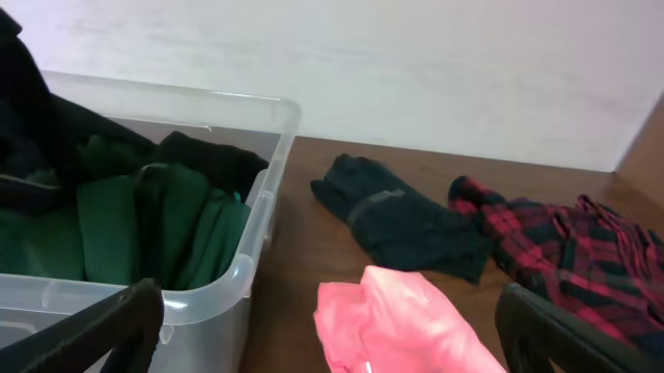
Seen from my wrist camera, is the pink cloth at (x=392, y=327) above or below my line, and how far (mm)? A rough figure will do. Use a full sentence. In the gripper's frame, the pink cloth sits relative to its pointing line, up or down, at 126 mm down.
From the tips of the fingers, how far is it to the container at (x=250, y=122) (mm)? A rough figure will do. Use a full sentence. The straight-line distance between the gripper tips and the container is 305 mm.
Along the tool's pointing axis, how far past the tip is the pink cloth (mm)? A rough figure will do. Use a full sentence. The fingertips would draw level with the pink cloth after a forward move of 108 mm.
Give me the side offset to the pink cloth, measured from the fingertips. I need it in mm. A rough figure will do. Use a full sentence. The left-right offset of the pink cloth with respect to the end effector is 46 mm right.
